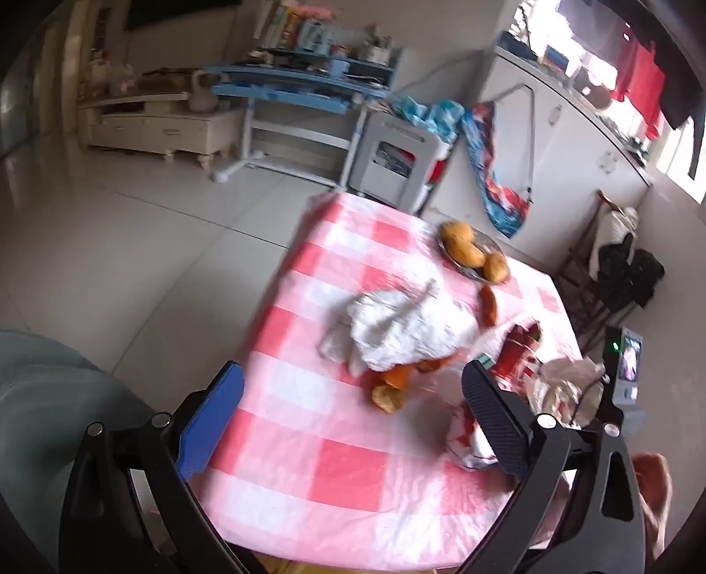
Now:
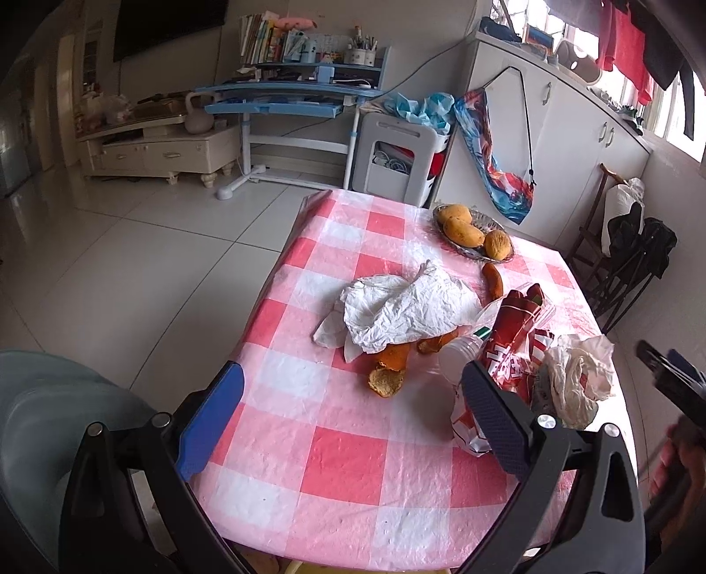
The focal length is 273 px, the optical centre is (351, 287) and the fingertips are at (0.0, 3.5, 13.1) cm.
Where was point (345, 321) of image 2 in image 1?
[353, 337]
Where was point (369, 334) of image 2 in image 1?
[377, 353]
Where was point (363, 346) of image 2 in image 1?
[370, 364]
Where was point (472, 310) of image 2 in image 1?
[470, 334]
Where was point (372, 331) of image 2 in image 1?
[380, 350]
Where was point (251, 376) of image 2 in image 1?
[260, 386]
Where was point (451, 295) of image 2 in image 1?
[453, 318]
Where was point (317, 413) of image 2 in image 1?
[325, 426]
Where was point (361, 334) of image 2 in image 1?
[369, 352]
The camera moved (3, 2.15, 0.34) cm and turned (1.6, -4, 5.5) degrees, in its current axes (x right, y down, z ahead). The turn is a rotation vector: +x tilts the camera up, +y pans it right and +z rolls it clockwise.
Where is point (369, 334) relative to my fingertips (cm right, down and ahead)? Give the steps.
In image 1: (377, 353)
Lens distortion: small
Without the rotation = (377, 353) rotated by (-1.6, 4, -5.5) degrees = (403, 358)
Disparity in x = 403 - 369 = 34 px
Pixels from centre = 403 - 351 = 52 px
Depth = (focal length × move right - pixels from centre × move ahead) / disparity = (273 × 3 - 52 × 0.34) / 34 = (819 - 17.68) / 34 = 801.32 / 34 = 23.6 cm
Right of the camera = (x - centre x) × depth / focal length = (369 - 351) × 23.6 / 273 = 1.6 cm
Down from the camera = (y - centre y) × depth / focal length = (334 - 287) × 23.6 / 273 = 4.1 cm
Offset = (right, down, depth) - fingertips = (1.6, 4.1, 23.6) - (0.0, 3.5, 13.1) = (1.6, 0.6, 10.5) cm
Between the fingers? no
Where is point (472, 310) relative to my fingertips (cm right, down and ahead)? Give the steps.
In image 1: (470, 334)
Lens distortion: too large to triangulate
Depth ≈ 27.1 cm
Right of the camera ≈ 13.0 cm
Down from the camera ≈ 2.5 cm
Offset = (right, down, depth) - fingertips = (13.0, 2.5, 27.1) - (0.0, 3.5, 13.1) = (13.0, -1.0, 14.0) cm
Between the fingers? no
